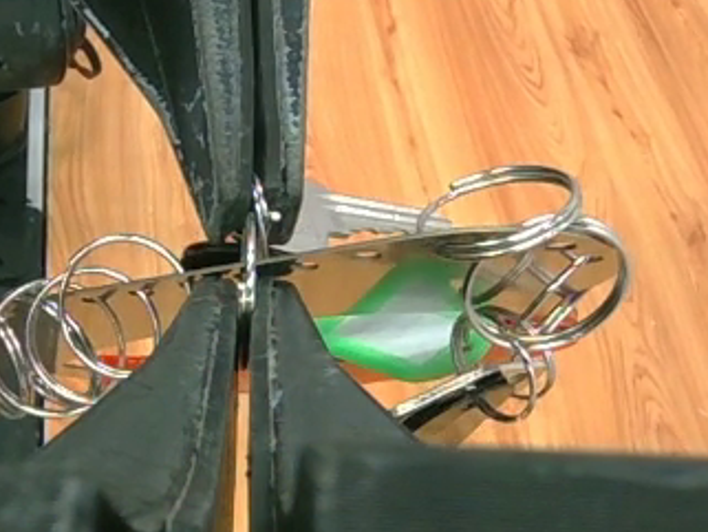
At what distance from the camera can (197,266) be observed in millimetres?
144

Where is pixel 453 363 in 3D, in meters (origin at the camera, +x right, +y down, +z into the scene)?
(0.013, 0.013, 0.136)

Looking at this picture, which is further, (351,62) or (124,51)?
(351,62)

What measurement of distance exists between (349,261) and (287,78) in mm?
30

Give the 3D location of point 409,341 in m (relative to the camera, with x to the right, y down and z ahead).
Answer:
(0.007, 0.010, 0.135)

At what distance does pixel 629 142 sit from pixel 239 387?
686mm

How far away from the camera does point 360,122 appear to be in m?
0.66

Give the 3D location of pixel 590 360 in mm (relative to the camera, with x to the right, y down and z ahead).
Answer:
(145, 58, 621)

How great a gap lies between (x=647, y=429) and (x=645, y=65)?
33.7cm

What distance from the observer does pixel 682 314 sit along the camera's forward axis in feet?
2.20

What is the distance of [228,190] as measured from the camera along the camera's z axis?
0.452ft

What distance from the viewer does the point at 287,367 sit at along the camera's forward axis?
0.10 meters

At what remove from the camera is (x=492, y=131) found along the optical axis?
0.70 meters

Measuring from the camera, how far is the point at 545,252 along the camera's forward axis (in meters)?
0.13

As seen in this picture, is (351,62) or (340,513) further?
(351,62)

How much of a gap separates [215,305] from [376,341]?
23 millimetres

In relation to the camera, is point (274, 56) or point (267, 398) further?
point (274, 56)

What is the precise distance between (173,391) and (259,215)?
0.05 m

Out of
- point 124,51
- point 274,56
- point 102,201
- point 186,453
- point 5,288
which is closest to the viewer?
point 186,453

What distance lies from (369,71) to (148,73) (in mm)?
541

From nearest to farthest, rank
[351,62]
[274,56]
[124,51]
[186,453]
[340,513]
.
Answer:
[340,513] < [186,453] < [274,56] < [124,51] < [351,62]

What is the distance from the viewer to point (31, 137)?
55.1cm

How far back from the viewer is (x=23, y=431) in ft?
1.52
